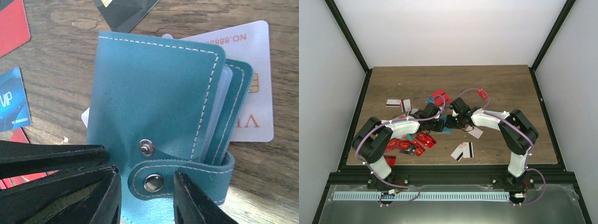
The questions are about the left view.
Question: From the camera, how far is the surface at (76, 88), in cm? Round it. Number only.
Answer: 15

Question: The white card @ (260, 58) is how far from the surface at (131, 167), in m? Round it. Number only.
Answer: 0.08

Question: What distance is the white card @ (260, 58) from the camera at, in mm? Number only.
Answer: 91

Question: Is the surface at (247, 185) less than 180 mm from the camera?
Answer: yes

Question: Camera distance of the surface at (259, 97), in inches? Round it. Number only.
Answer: 4

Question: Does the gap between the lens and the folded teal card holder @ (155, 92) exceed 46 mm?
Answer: yes

